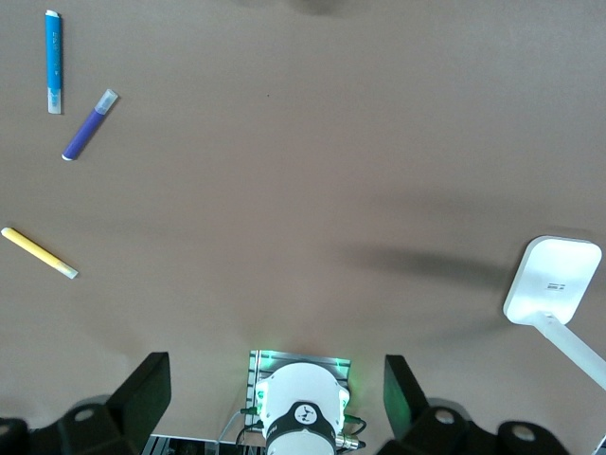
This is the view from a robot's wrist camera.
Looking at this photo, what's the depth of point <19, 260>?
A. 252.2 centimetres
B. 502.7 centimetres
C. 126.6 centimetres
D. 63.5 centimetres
D
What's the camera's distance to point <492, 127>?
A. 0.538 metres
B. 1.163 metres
A
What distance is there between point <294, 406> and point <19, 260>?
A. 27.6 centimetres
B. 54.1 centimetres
B
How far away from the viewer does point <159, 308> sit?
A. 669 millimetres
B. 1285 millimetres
A
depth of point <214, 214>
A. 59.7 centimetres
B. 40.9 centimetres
A
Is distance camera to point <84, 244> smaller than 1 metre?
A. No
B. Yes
B
